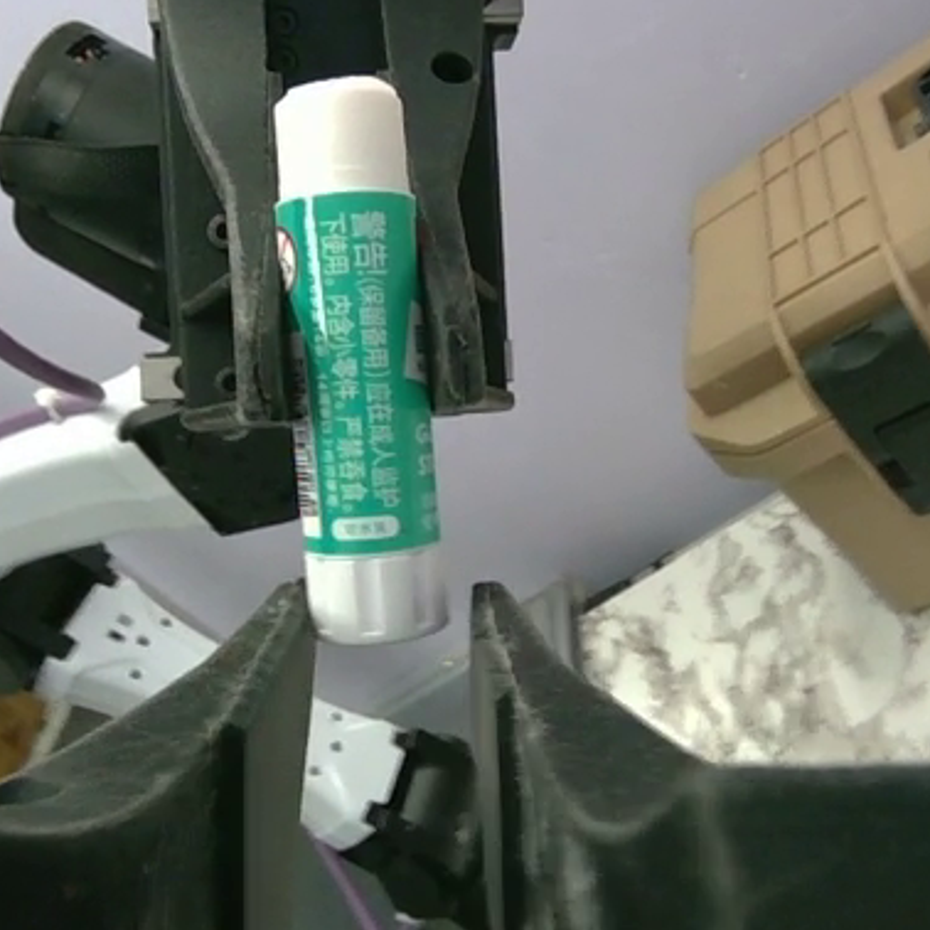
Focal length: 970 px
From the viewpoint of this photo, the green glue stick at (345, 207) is 4.8 inches away.
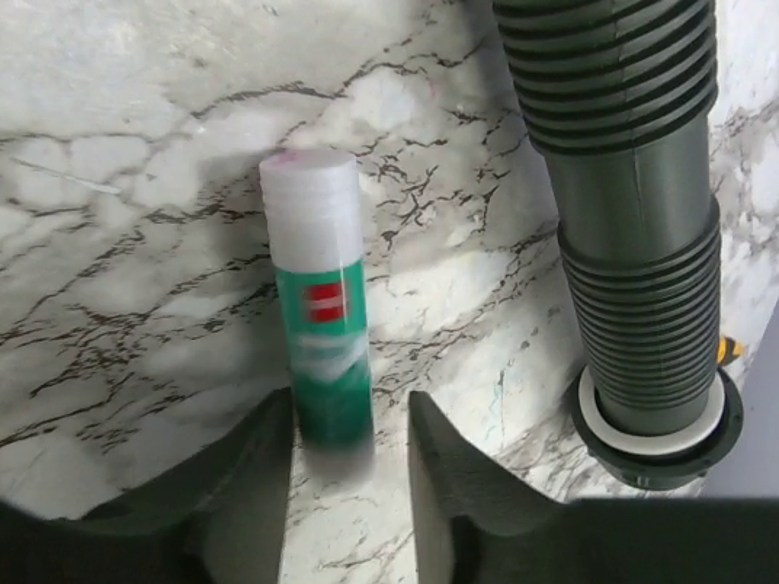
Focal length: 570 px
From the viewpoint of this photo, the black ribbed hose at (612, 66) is 4.8 inches away.
